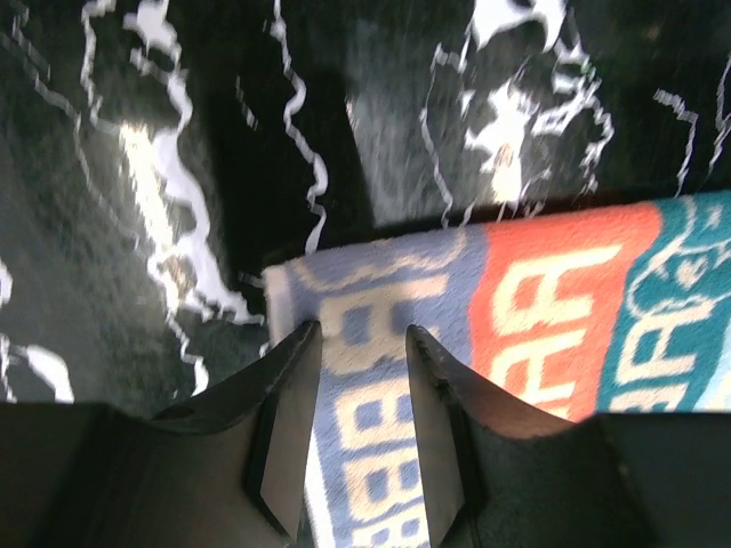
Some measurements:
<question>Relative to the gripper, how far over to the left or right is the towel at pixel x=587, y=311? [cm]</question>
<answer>9 right</answer>
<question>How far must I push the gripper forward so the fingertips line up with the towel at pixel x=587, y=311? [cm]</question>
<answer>2</answer>
